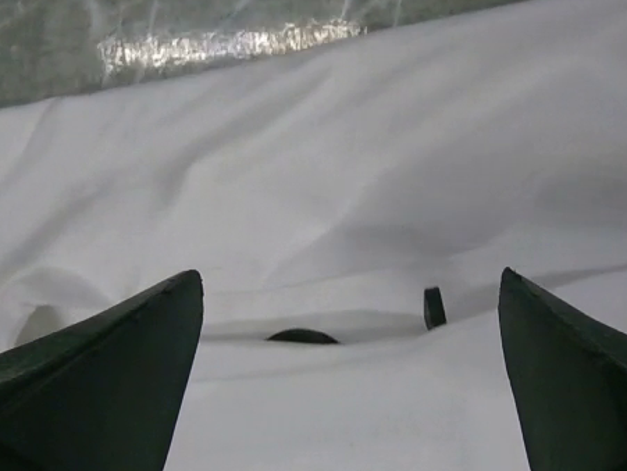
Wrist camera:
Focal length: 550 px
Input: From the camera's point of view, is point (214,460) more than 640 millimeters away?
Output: No
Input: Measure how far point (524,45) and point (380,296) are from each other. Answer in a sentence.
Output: Measured in 3D, the distance from point (524,45) to point (380,296) is 114 millimeters.
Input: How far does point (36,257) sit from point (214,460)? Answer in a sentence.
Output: The distance of point (214,460) from point (36,257) is about 133 millimeters.
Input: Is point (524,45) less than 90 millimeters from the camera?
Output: No
